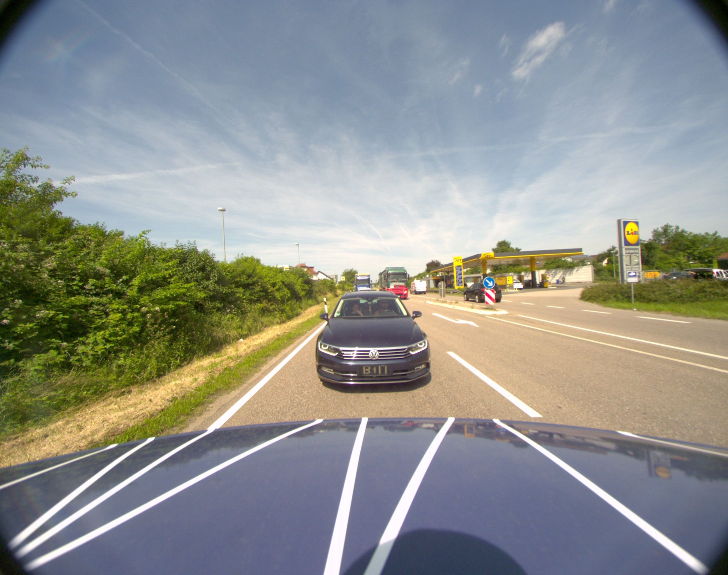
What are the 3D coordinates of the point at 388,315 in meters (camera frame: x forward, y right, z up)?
(5.94, 0.53, -0.60)

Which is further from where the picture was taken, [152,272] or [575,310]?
[575,310]

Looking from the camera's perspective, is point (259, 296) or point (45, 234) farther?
point (259, 296)

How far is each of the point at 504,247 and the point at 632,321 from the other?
256ft

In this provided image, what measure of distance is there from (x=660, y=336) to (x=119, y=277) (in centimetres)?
1522

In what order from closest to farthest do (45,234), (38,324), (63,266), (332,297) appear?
(38,324) → (63,266) → (45,234) → (332,297)

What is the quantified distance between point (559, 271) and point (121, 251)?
220ft

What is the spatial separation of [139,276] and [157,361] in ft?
9.01

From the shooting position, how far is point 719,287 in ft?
40.4

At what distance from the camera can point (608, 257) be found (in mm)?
58042

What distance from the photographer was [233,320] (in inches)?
415

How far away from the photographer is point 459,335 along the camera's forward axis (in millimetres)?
8419

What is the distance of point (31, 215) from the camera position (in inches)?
273

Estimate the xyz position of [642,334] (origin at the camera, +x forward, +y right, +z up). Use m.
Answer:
(7.73, 8.39, -1.32)

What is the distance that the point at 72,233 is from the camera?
7455mm

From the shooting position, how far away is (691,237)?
58.2 m

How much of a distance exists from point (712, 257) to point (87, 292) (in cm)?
9757

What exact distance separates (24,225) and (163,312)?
4003 mm

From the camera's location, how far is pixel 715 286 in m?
12.4

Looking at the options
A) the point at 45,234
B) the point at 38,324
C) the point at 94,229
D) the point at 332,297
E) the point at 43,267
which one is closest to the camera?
the point at 38,324

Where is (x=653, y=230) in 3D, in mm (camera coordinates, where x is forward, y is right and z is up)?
(58619, 66075, 13816)

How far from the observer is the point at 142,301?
6.87 metres

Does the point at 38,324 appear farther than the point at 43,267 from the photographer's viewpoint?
No
